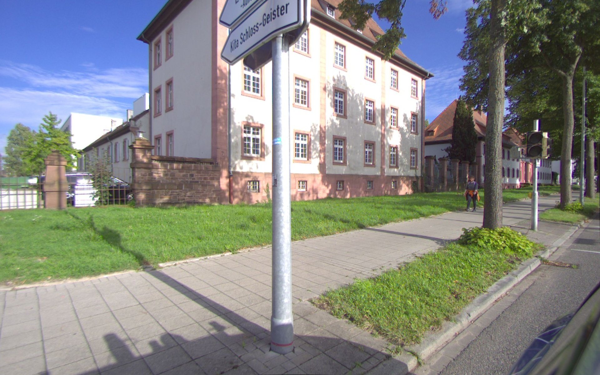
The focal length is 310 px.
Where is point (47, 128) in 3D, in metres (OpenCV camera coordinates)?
(-24.50, -5.27, 30.53)

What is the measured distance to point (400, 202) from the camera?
50.3ft

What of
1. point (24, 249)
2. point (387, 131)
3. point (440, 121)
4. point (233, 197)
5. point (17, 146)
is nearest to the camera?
point (24, 249)

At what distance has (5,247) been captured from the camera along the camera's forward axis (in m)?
6.00

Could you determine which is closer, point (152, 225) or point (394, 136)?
point (152, 225)

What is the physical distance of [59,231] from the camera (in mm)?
7185

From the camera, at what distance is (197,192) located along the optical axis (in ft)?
48.0

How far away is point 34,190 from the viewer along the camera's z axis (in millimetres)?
11202

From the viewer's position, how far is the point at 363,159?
24082 mm

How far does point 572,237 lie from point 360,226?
586 centimetres

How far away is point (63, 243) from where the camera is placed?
6094 mm

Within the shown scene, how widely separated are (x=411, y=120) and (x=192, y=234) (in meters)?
26.6

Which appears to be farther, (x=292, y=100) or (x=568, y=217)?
(x=568, y=217)

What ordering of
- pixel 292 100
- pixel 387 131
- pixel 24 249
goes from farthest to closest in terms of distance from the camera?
pixel 387 131, pixel 24 249, pixel 292 100

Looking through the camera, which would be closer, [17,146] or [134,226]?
[134,226]

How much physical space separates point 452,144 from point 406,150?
71.5 ft

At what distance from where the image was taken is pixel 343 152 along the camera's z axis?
22.6 metres

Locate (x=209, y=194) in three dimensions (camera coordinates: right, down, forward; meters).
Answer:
(-4.20, 0.50, 15.04)

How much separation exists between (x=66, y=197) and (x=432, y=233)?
12581 millimetres

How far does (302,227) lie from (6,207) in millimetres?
10461

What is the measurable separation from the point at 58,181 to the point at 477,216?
15.6 metres

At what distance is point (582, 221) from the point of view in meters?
11.1

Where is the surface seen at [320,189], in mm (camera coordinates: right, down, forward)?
(1612, 350, 20673)
